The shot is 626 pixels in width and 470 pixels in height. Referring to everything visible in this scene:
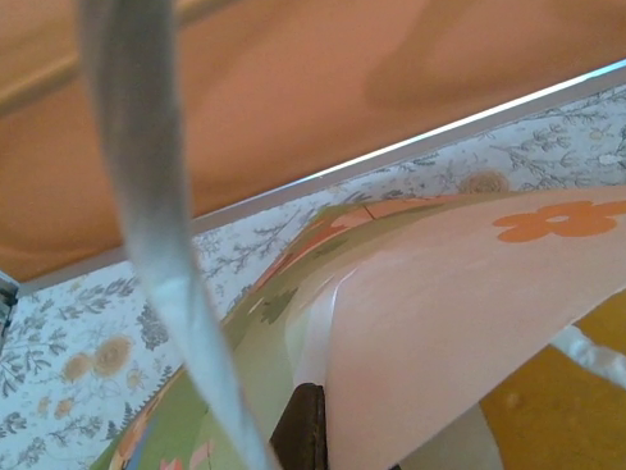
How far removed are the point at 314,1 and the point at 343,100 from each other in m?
0.094

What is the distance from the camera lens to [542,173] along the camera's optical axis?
1.282ft

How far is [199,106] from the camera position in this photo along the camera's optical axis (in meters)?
0.449

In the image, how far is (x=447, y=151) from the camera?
441 millimetres

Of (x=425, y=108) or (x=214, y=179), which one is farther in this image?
(x=214, y=179)

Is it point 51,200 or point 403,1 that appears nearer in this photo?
point 403,1

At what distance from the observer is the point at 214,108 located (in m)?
0.452

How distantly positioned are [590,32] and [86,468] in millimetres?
552

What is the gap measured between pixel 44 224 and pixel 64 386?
0.603 feet

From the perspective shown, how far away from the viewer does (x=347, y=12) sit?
1.299 feet

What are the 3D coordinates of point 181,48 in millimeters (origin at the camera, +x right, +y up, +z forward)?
(-107, 152, 405)

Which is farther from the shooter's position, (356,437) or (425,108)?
(425,108)

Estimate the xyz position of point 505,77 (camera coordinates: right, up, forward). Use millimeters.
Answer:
(174, 143, 450)

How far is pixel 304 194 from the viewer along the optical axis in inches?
19.04

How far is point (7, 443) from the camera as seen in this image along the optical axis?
0.441 m

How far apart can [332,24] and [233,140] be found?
0.143 meters

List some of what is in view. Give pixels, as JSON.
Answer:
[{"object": "white cord handle", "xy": [149, 186]}, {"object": "pale paper bag", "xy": [456, 301]}]

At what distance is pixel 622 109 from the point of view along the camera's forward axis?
39.5 cm
